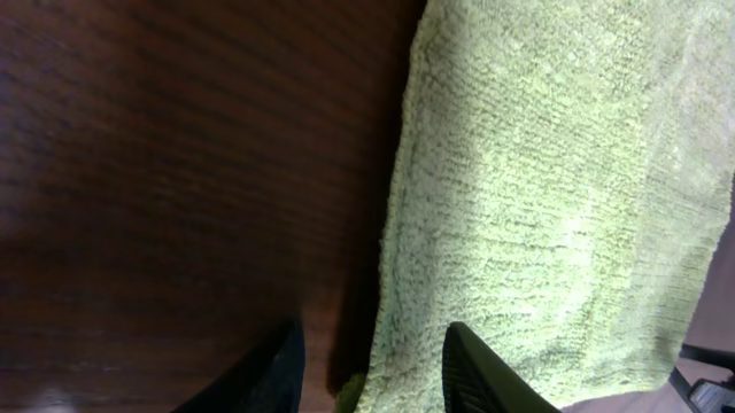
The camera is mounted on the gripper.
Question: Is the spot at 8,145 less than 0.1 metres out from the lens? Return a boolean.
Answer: True

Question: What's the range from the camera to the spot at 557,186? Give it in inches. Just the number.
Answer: 5.5

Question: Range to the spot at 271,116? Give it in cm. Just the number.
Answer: 7.6

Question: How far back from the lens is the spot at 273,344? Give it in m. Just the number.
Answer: 0.077

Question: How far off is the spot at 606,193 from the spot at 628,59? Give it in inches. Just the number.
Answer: 2.2

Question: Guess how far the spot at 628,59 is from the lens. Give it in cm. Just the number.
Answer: 14.6

